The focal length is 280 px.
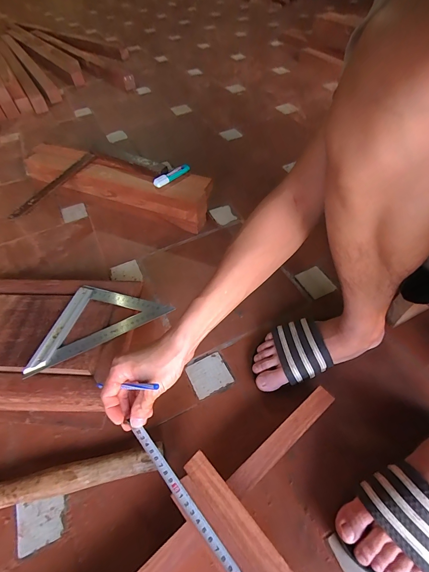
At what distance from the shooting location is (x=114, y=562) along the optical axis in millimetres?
373

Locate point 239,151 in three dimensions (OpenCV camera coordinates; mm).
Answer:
(92, -487, 1024)

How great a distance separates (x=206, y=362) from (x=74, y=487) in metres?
0.27

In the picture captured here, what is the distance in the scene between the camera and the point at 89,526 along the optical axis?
1.312 ft

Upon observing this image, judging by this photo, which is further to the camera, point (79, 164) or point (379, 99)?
point (79, 164)

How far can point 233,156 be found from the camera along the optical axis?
1011 millimetres

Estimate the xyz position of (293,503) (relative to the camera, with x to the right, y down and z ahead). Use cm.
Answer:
(11.2, 30.6, 40.6)

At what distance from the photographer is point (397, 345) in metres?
0.54

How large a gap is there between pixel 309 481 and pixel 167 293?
417 millimetres

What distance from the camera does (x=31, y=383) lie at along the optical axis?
461 millimetres

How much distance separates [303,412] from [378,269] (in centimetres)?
24.2

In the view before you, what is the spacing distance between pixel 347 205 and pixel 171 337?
0.25m

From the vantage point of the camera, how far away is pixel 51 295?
566 millimetres

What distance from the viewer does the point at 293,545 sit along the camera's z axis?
37.6cm

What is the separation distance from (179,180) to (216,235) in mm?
167

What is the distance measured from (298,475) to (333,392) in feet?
0.47

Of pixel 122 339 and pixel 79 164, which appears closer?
pixel 122 339

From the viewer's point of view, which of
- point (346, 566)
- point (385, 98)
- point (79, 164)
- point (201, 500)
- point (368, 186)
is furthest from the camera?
point (79, 164)

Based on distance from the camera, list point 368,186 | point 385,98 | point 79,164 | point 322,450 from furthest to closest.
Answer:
point 79,164 → point 322,450 → point 368,186 → point 385,98

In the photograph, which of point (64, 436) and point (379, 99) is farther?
point (64, 436)

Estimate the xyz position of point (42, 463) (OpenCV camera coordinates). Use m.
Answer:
(-0.273, 0.282, 0.452)

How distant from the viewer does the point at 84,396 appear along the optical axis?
447 mm

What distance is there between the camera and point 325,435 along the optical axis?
18.26 inches
